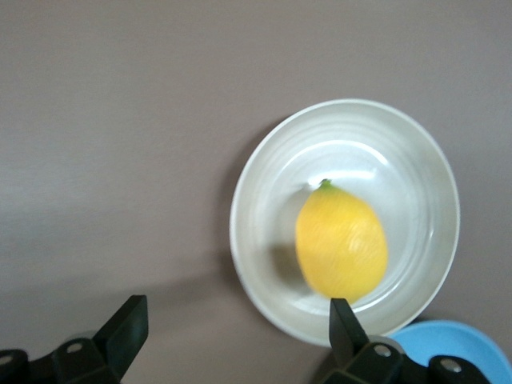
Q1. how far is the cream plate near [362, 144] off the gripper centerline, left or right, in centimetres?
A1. right 9.8

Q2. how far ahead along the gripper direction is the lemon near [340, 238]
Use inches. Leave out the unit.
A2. 1.9

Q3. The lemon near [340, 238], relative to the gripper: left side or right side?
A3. right

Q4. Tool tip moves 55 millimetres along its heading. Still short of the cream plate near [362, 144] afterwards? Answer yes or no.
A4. yes

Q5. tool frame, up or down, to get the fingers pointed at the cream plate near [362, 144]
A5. up

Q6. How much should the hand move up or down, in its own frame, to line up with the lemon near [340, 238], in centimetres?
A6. up 2.9

